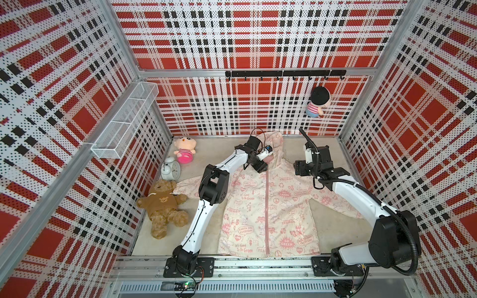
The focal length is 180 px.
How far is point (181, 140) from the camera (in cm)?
109.6
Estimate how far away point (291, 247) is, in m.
0.79
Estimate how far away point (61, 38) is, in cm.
55.8
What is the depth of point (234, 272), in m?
0.74
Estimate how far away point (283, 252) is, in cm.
78.4
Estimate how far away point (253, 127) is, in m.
1.26
